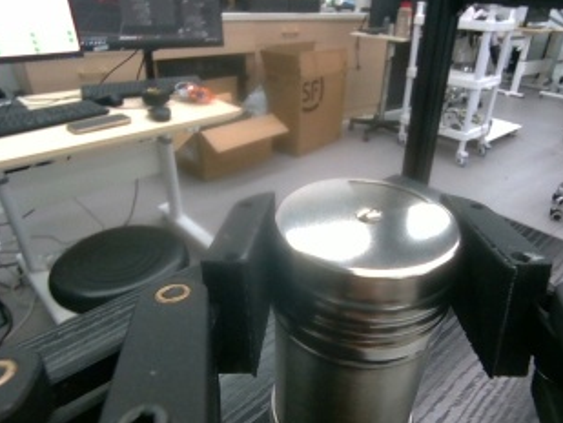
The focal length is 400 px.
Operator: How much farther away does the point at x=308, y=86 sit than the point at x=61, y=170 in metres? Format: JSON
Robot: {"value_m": 0.93}
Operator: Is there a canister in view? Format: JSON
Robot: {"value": true}
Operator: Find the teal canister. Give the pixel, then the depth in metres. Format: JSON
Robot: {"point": null, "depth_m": null}
